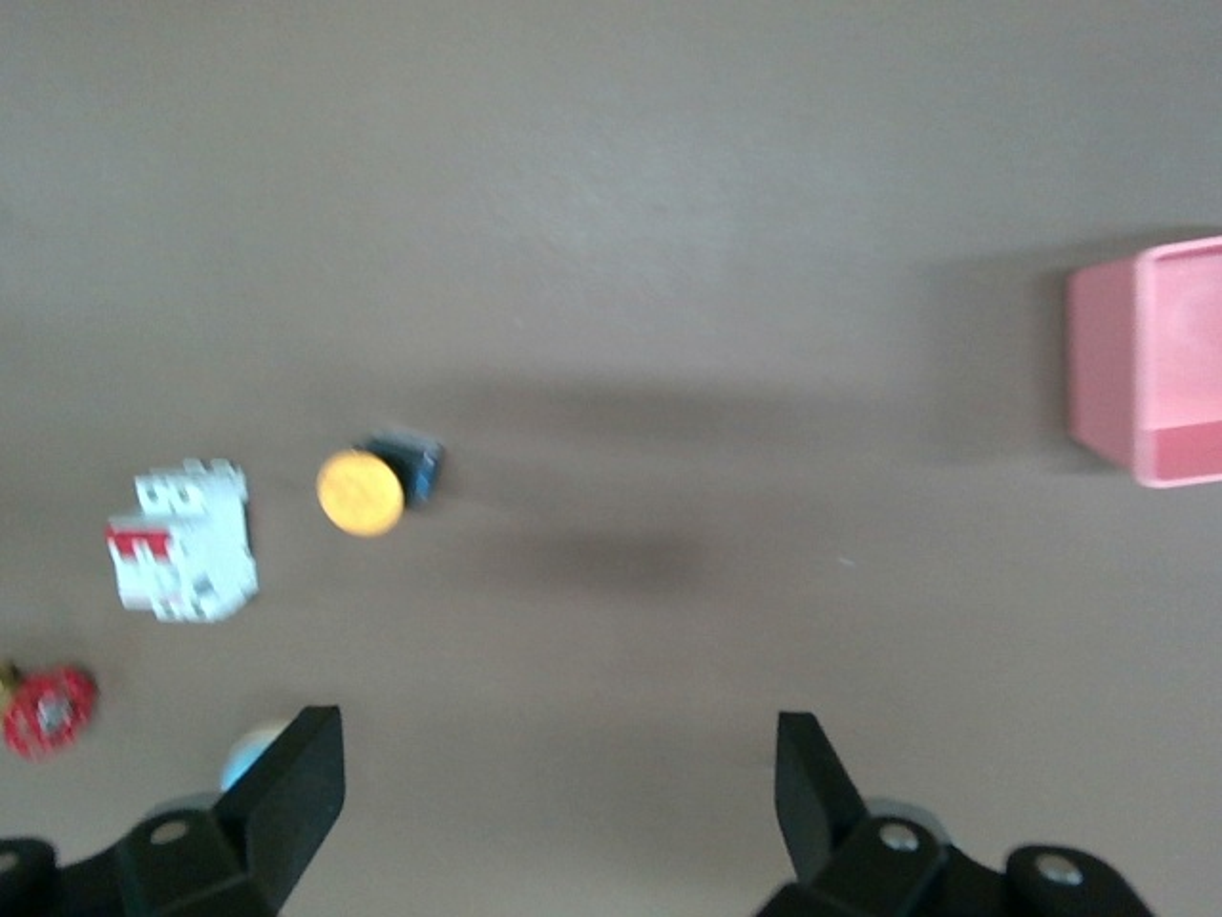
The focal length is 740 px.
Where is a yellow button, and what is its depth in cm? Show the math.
Pixel: (358, 486)
Opposite edges: (327, 461), (392, 526)
Apparent size = √((392 - 327)² + (526 - 461)²) = 92 px
Actual size ≈ 4.3 cm
Depth = focal length × actual size / apparent size = 740 × 4.3 / 92 = 34.6 cm
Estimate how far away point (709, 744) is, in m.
0.46
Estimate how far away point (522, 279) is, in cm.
39.9
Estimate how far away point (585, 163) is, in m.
0.38
